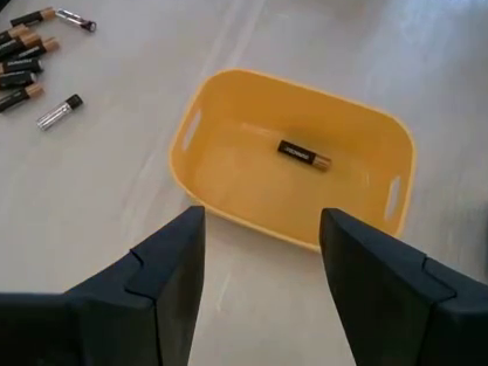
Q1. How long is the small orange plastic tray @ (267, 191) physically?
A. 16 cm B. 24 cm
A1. A.

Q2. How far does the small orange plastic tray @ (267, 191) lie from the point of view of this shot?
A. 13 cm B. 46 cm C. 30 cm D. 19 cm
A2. C.

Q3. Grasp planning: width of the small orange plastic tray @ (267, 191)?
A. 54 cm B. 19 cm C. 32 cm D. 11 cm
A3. D.

